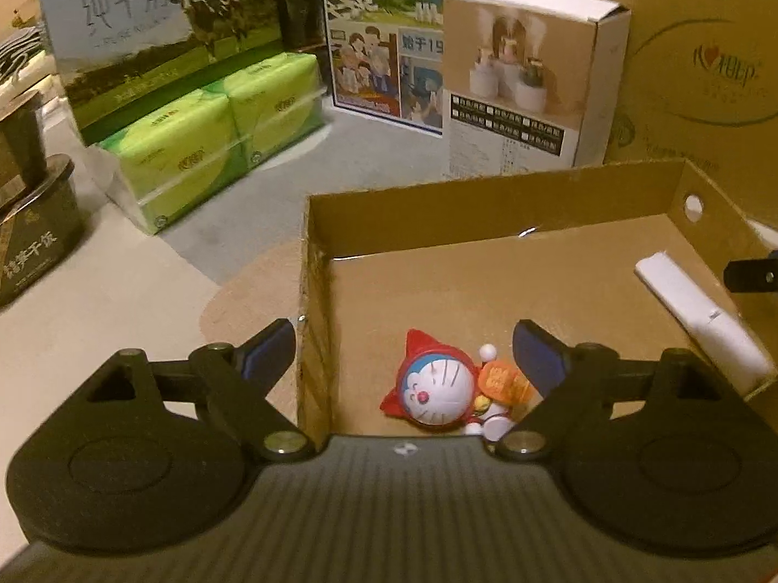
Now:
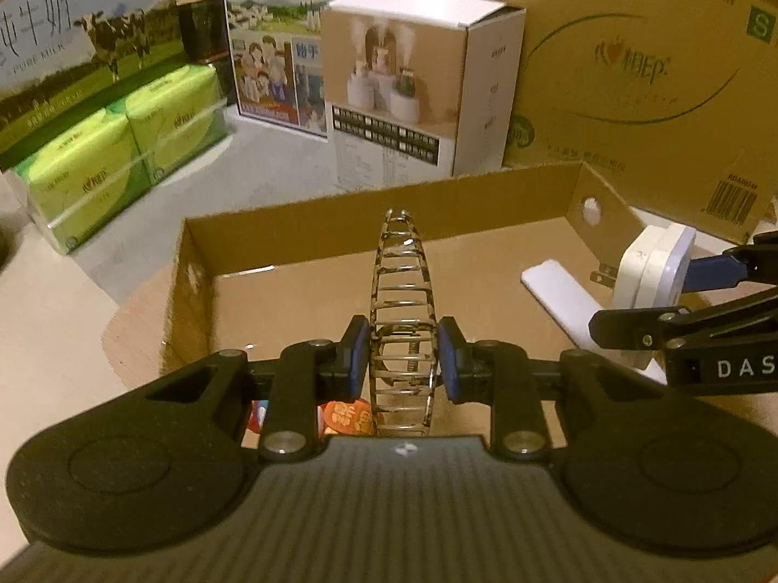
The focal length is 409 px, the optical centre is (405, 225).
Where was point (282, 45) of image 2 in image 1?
[387, 36]
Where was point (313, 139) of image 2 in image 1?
[416, 131]
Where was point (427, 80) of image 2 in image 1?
[555, 71]
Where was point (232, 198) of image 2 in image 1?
[338, 184]
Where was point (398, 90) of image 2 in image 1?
[525, 80]
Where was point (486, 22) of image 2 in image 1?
[609, 18]
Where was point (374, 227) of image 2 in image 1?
[498, 213]
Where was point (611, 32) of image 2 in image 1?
[708, 36]
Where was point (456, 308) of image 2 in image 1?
[574, 297]
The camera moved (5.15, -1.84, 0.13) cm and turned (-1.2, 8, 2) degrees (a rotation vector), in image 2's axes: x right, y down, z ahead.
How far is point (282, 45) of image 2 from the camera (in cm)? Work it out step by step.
In image 1: (387, 36)
Lens distortion: too large to triangulate
Depth ~ 41.5 cm
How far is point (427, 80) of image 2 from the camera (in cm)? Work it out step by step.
In image 1: (555, 71)
Lens distortion: too large to triangulate
Depth ~ 27.6 cm
